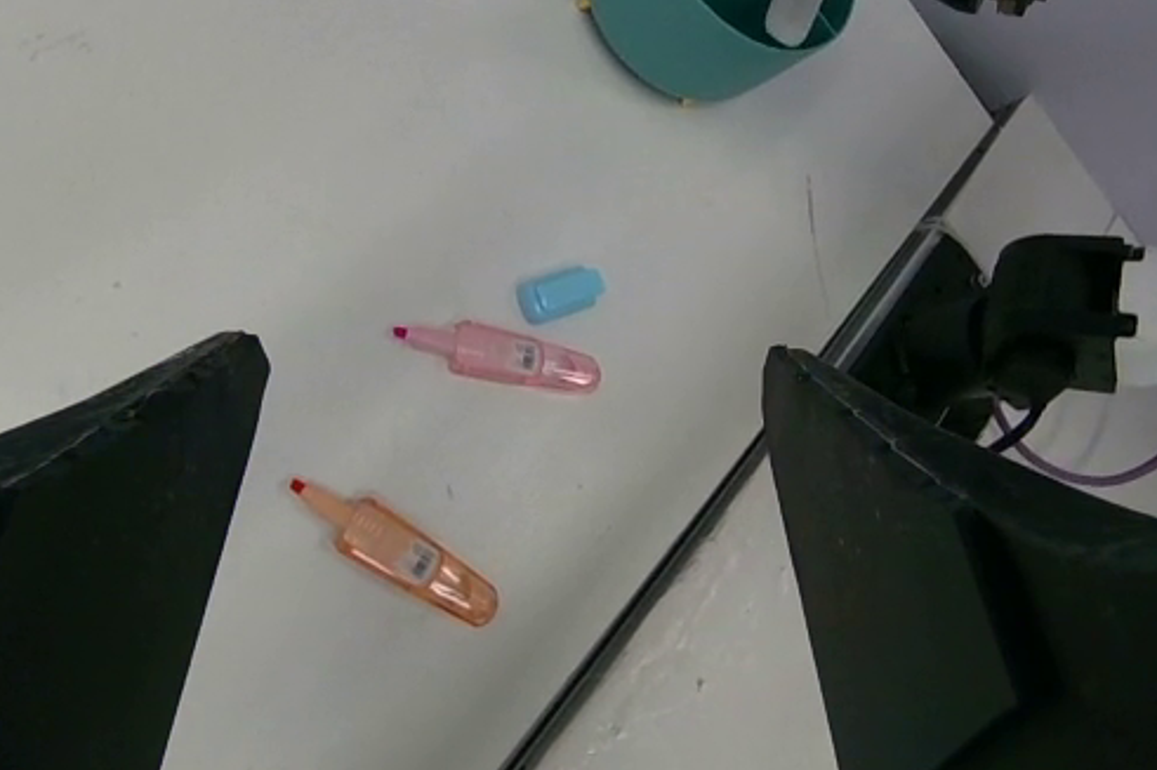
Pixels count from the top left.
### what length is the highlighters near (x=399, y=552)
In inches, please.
4.4 inches

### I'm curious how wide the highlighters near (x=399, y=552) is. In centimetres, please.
2.7 centimetres

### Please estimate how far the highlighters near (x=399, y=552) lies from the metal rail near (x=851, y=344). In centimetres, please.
32.8 centimetres

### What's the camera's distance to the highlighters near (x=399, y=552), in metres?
0.416 metres

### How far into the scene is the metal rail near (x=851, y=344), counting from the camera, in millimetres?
596 millimetres

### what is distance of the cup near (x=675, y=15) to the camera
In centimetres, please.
49.8 centimetres

